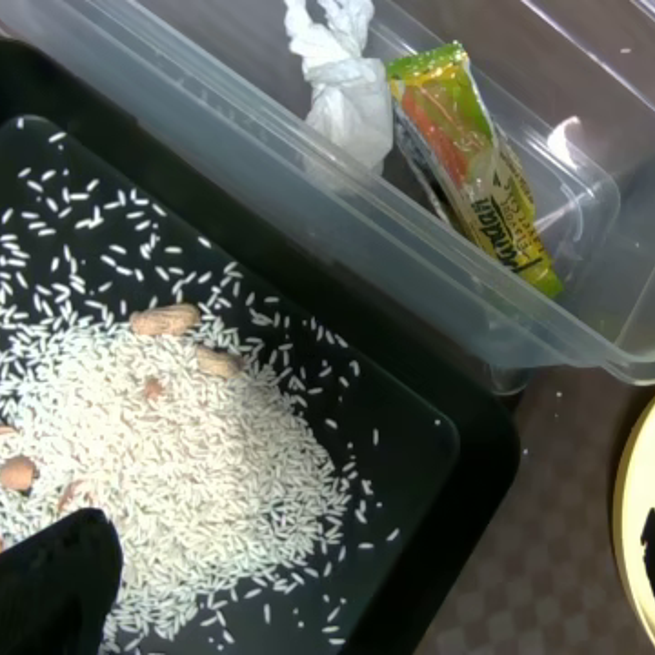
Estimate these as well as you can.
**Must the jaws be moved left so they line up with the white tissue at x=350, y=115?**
Yep

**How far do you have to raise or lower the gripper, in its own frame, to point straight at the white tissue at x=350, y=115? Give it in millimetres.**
Up 43 mm

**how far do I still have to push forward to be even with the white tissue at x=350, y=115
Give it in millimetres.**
Approx. 195 mm

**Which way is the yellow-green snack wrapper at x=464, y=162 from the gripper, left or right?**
Right

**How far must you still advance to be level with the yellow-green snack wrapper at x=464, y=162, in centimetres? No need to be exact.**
Approx. 21 cm

